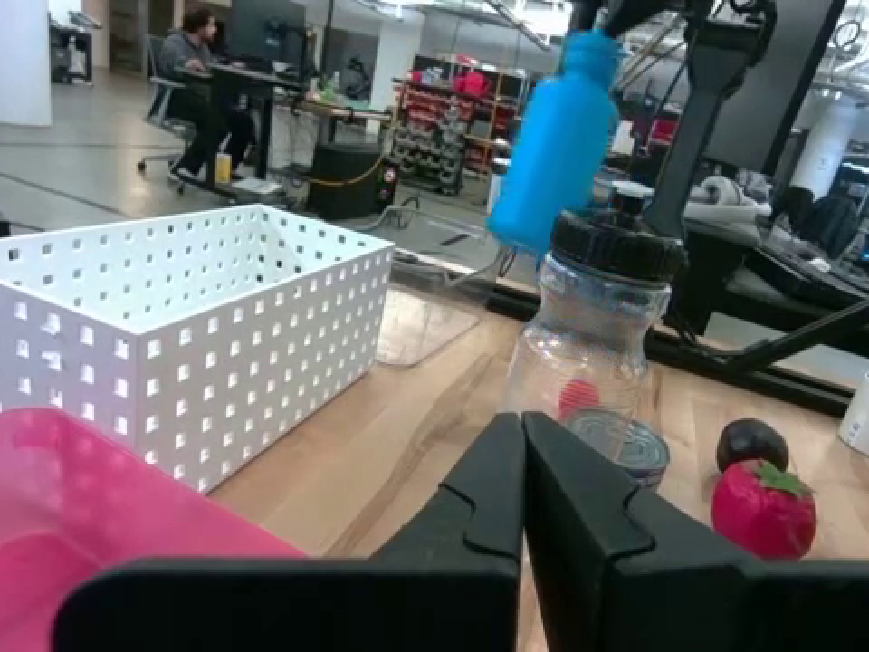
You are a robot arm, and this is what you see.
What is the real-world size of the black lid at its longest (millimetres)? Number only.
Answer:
67
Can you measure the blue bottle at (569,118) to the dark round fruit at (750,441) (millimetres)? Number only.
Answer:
318
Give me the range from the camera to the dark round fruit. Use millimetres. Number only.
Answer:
478
